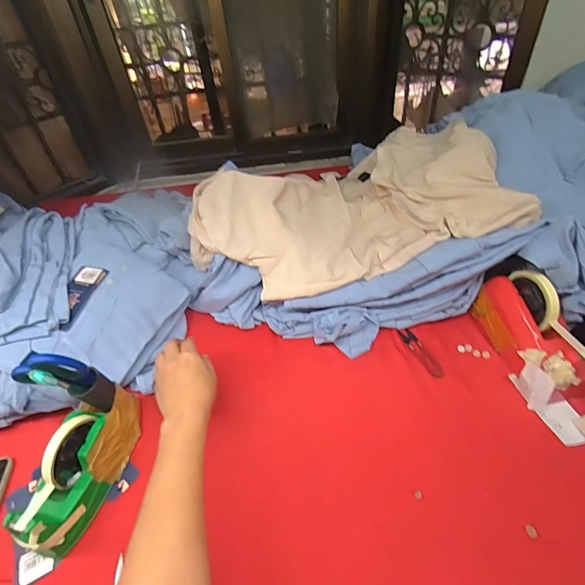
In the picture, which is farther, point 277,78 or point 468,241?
point 277,78

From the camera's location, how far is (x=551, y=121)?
55.5cm

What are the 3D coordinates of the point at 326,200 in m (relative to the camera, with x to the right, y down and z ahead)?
(0.065, -0.174, 0.666)

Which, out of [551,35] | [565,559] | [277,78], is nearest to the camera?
[565,559]

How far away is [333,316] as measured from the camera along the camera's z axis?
579mm

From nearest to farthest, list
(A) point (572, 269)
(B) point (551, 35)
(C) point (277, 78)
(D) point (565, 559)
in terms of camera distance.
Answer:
(D) point (565, 559), (A) point (572, 269), (B) point (551, 35), (C) point (277, 78)

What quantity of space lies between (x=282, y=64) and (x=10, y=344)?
1253 millimetres

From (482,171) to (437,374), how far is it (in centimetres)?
33.0

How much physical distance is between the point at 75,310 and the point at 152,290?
4.59 inches

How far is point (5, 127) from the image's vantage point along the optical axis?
1197 mm

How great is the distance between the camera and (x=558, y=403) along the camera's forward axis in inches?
19.35

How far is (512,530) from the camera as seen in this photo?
0.399 meters

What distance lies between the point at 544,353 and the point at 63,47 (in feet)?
4.627

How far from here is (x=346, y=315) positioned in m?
0.587

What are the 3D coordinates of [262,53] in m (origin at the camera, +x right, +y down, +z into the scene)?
(-0.110, -0.875, 1.292)

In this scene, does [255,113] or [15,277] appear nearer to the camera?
[15,277]

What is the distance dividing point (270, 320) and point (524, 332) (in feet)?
1.260

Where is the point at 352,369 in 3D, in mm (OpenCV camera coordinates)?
(96, 123, 565)

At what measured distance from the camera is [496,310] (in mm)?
551

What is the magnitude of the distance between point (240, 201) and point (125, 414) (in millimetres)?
370

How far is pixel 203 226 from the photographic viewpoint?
594 mm

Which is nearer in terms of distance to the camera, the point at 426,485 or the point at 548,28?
the point at 426,485

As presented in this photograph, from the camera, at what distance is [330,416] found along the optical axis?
530 millimetres
